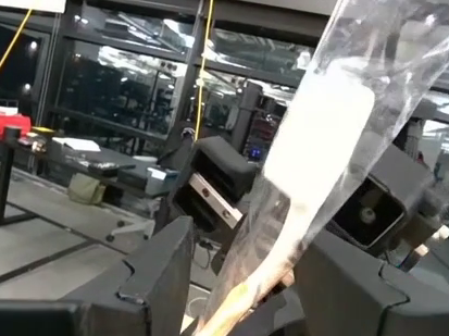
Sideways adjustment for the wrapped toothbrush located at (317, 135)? Right 1.5 cm
